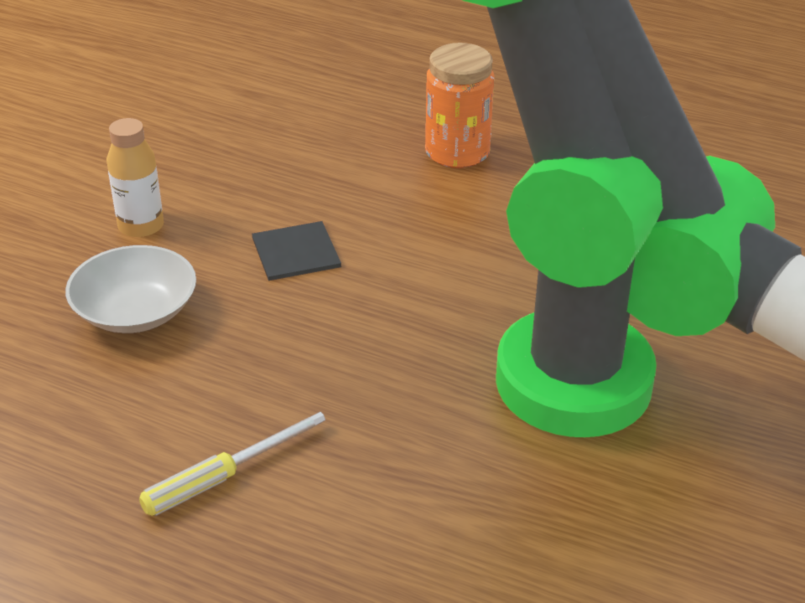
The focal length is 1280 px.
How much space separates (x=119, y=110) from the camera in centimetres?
138.4

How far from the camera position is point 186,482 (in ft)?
3.107

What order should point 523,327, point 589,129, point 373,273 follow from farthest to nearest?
point 373,273 → point 523,327 → point 589,129

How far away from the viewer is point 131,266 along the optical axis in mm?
1149

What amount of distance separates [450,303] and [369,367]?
0.109 meters

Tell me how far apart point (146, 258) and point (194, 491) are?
0.914ft

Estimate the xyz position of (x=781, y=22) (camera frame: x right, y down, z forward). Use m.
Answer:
(0.458, -0.338, 1.551)

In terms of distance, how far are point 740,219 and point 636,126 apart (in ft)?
0.397

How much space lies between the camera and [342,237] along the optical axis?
1211 millimetres

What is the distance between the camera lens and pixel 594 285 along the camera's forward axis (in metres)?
0.916

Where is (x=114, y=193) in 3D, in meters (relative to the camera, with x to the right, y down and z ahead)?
(-0.266, -0.100, 1.187)

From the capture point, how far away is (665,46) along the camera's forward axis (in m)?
1.503

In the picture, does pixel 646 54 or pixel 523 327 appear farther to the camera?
pixel 523 327

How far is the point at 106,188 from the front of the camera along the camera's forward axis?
1.271 m

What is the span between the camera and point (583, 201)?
87.8cm

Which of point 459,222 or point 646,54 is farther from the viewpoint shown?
point 459,222

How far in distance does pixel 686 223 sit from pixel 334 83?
61.3 centimetres
